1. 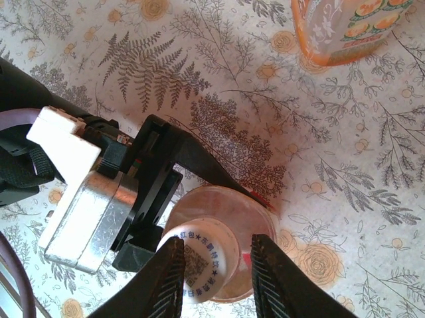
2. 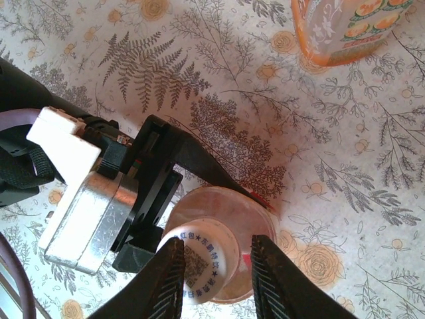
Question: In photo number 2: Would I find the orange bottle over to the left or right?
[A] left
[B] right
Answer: B

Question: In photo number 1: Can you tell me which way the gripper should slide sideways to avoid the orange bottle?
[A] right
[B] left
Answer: B

